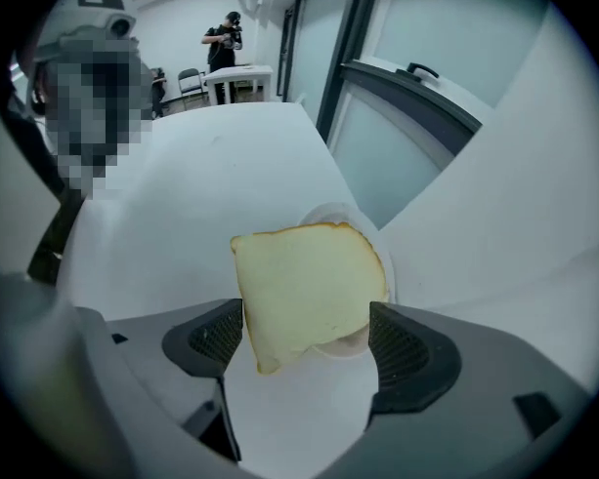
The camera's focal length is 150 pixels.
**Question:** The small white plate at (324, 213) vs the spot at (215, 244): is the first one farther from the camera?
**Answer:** yep

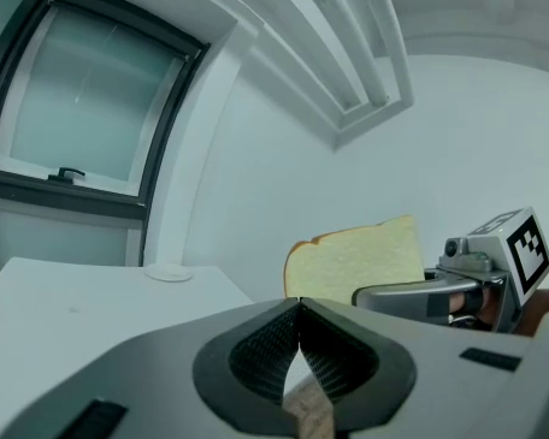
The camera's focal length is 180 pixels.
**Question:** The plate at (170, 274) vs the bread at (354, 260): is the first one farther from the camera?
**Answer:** yep

